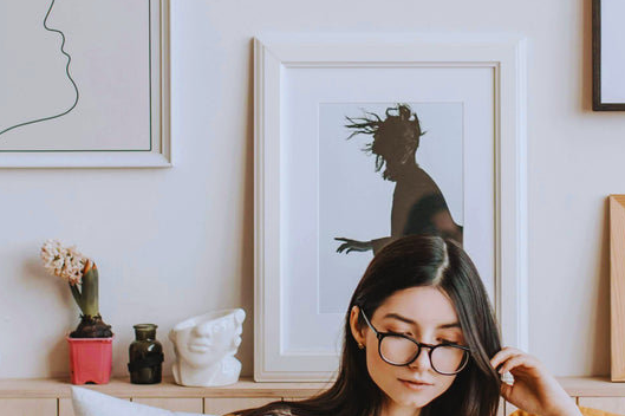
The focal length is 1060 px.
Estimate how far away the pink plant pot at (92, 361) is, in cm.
189.2
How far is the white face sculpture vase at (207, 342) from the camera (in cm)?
184.8
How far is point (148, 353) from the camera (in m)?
1.888
